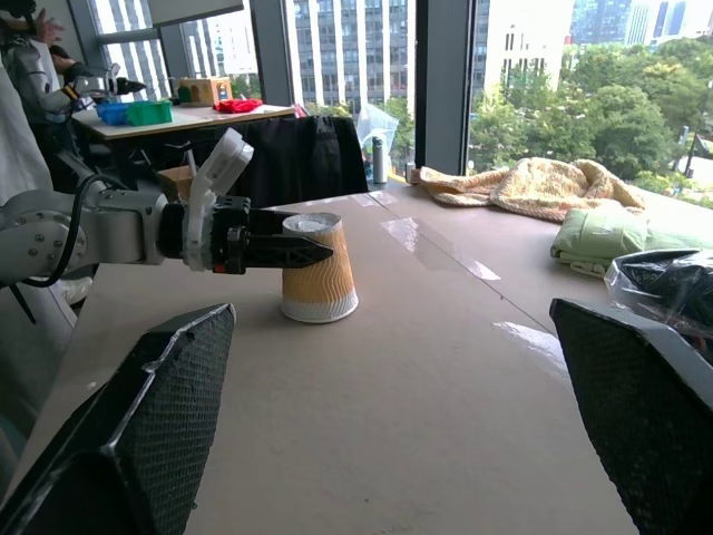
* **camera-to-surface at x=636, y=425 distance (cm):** 7.1
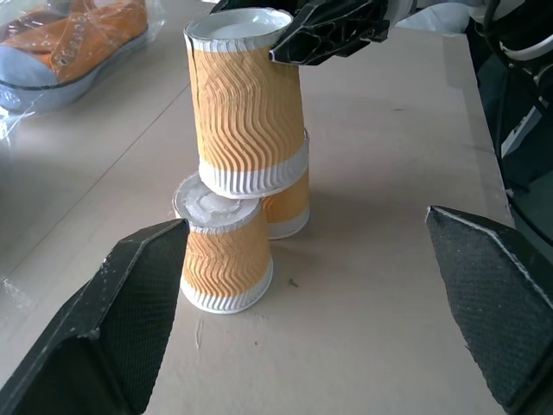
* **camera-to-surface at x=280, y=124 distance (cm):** 20.1
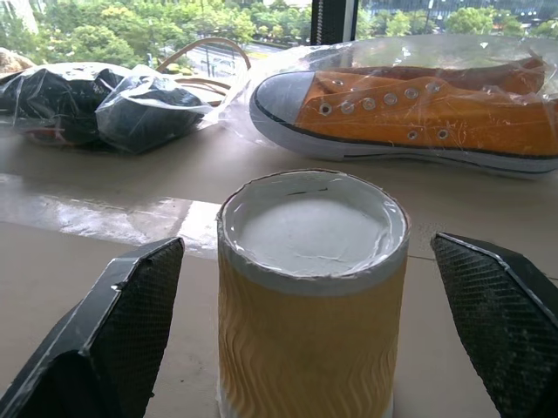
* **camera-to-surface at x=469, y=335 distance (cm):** 8.0
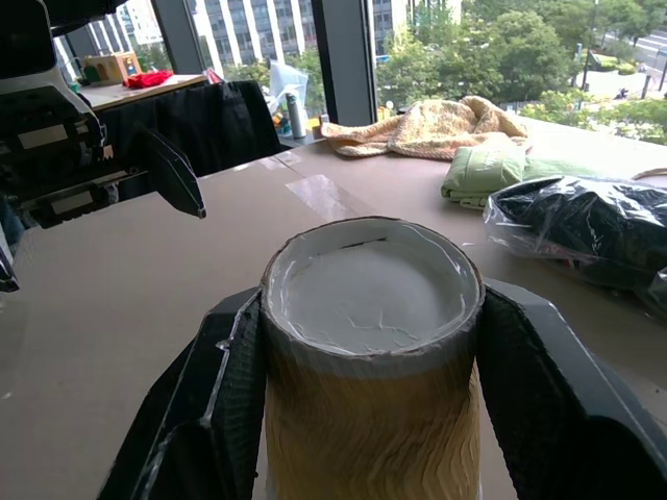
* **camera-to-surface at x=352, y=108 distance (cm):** 102.9
